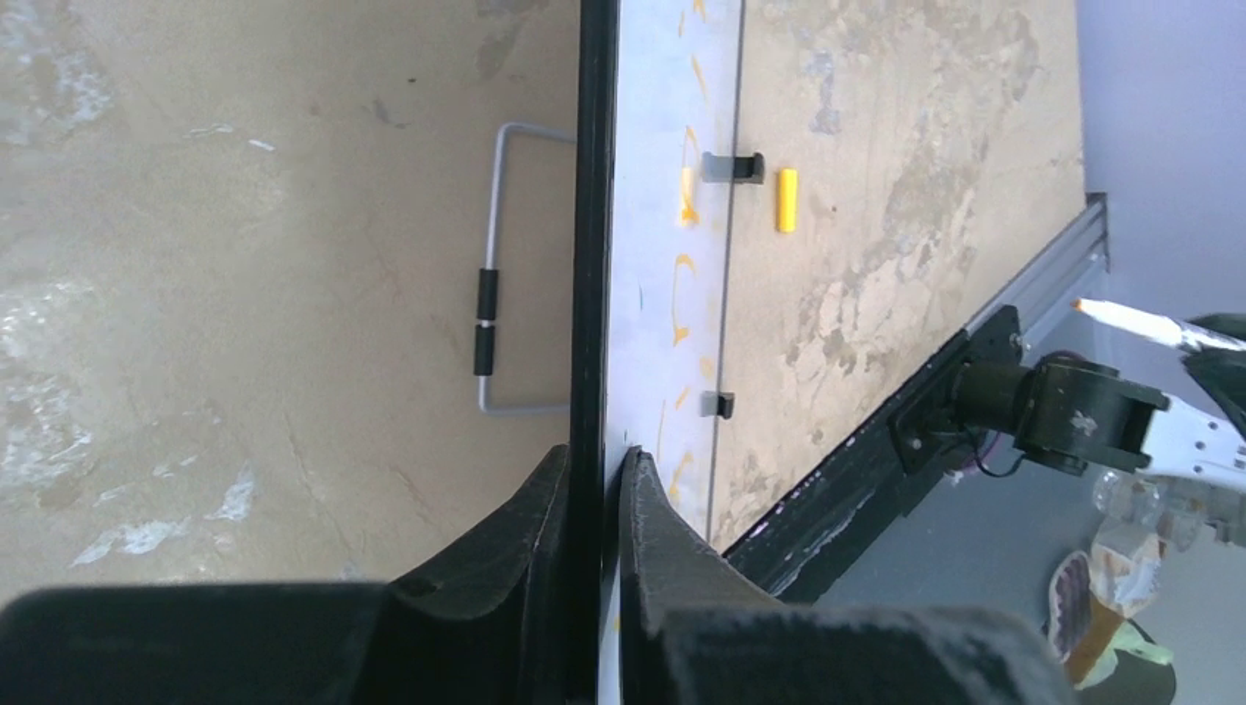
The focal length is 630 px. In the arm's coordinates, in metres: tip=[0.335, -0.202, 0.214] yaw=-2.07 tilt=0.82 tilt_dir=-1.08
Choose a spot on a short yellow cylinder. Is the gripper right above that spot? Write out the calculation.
Short yellow cylinder: pixel (789, 179)
Going straight down, the gripper lands at: (409, 339)
Error right in the picture ≈ 0.252 m
Error up in the picture ≈ 0.092 m
Picture right, in the arm's axes = (cos(yaw), sin(yaw)) = (cos(-2.07), sin(-2.07)) = (-0.479, -0.878)
Picture up, in the arm's axes = (-sin(yaw), cos(yaw)) = (0.878, -0.479)
Move = error right · picture right + error up · picture up = 0.252 · (-0.479, -0.878) + 0.092 · (0.878, -0.479) = (-0.040, -0.265) m
New position = tip + move = (0.335, -0.202) + (-0.040, -0.265) = (0.295, -0.467) m
Length of the move = √((-0.040)² + (-0.265)²) = 0.268 m
Lined up (within 0.02 m)? 0.268 ≥ 0.02, so no
